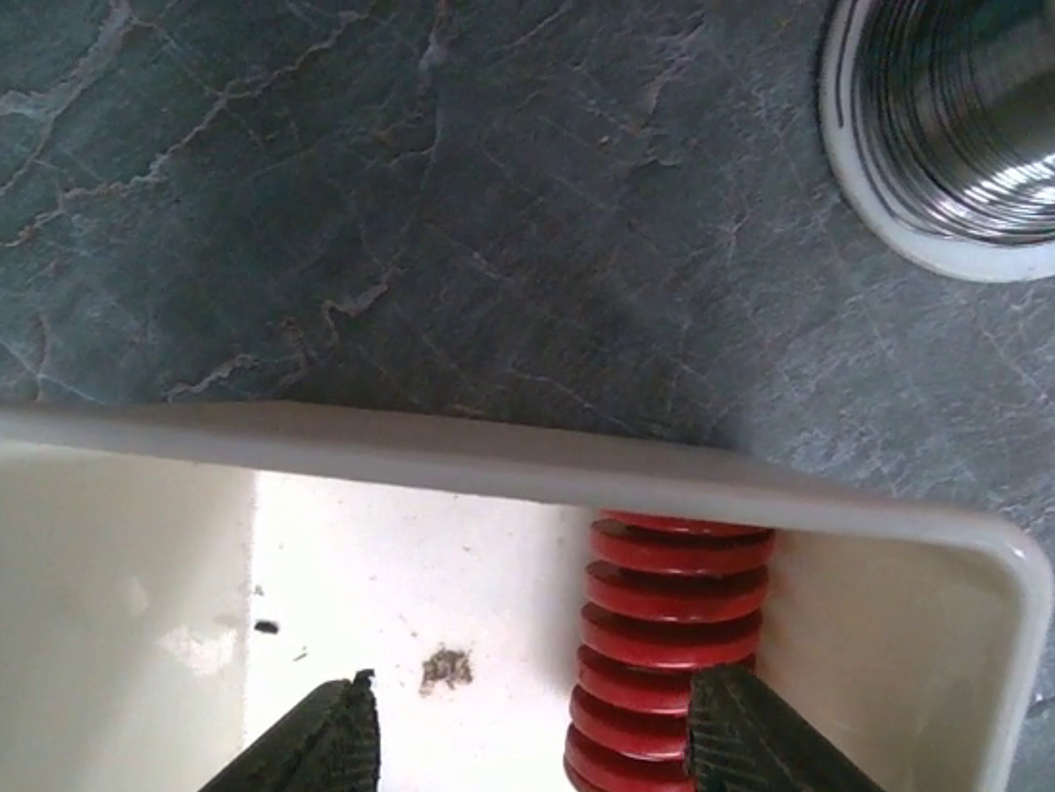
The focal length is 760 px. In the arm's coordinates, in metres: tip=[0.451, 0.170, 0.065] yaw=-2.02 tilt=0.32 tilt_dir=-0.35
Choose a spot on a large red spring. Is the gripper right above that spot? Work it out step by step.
Large red spring: pixel (663, 668)
Going straight down, the gripper lands at: (522, 607)
Error right in the image ≈ 0.023 m
Error up in the image ≈ -0.001 m
Image right, in the arm's axes = (cos(yaw), sin(yaw)) = (cos(-2.02), sin(-2.02)) = (-0.434, -0.901)
Image up, in the arm's axes = (-sin(yaw), cos(yaw)) = (0.901, -0.434)
Move = error right · image right + error up · image up = 0.023 · (-0.434, -0.901) + (-0.001) · (0.901, -0.434) = (-0.011, -0.020) m
New position = tip + move = (0.451, 0.170) + (-0.011, -0.020) = (0.440, 0.150) m
Distance to move = √((-0.011)² + (-0.020)²) = 0.023 m
Lined up (within 0.02 m)? 0.023 ≥ 0.02, so no
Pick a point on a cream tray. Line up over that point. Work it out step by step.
Cream tray: pixel (72, 633)
Going straight down, the gripper lands at: (522, 607)
Error right in the image ≈ -0.056 m
Error up in the image ≈ 0.013 m, after correcting for the viewing angle (in raw pixels, the point is below the landing spot)
Image right, in the arm's axes = (cos(yaw), sin(yaw)) = (cos(-2.02), sin(-2.02)) = (-0.434, -0.901)
Image up, in the arm's axes = (-sin(yaw), cos(yaw)) = (0.901, -0.434)
Move = error right · image right + error up · image up = -0.056 · (-0.434, -0.901) + 0.013 · (0.901, -0.434) = (0.036, 0.045) m
New position = tip + move = (0.451, 0.170) + (0.036, 0.045) = (0.487, 0.215) m
Distance to move = √(0.036² + 0.045²) = 0.058 m
Lined up before moving (within 0.02 m)? 0.058 ≥ 0.02, so no
